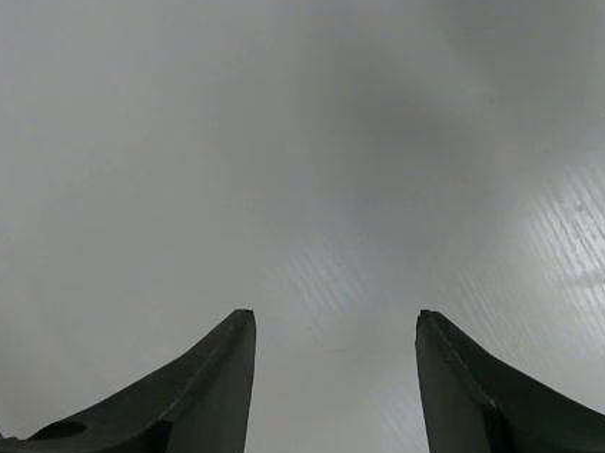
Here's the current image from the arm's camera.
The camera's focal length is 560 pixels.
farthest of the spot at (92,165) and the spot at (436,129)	The spot at (92,165).
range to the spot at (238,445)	4.8 inches.
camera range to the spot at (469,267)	10.6 inches.
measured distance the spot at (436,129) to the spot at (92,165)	7.6 inches.
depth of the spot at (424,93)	10.1 inches.
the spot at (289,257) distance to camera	11.8 inches.
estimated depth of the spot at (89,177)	13.0 inches.
